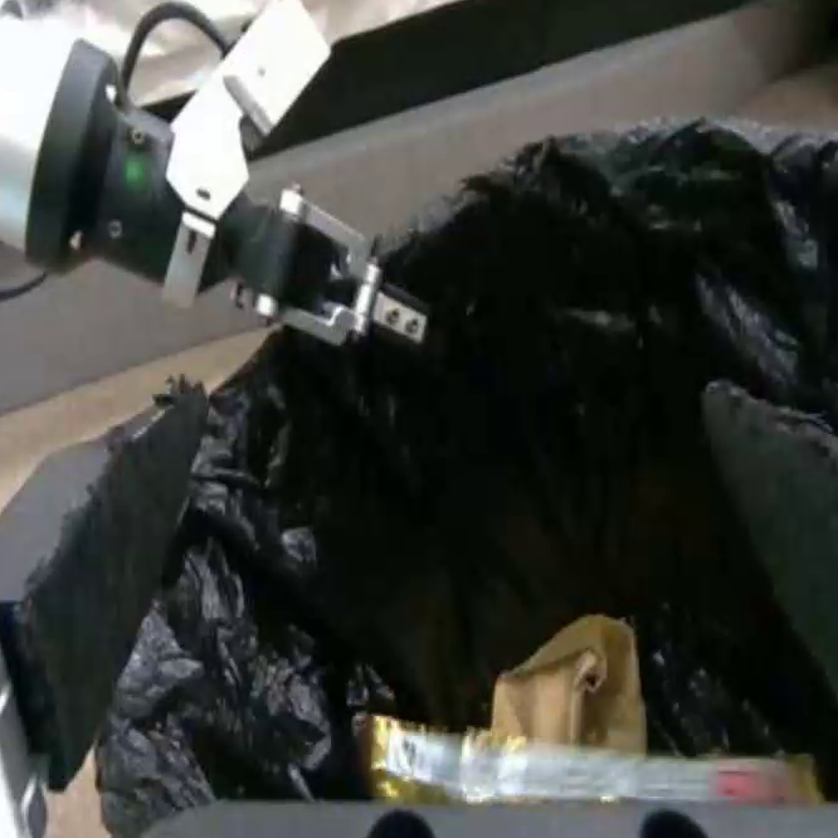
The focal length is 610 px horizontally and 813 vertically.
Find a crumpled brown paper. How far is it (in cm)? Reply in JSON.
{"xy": [570, 686], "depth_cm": 35.5}
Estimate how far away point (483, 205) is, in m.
0.281
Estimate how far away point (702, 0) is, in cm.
94.7
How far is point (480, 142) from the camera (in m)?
0.837
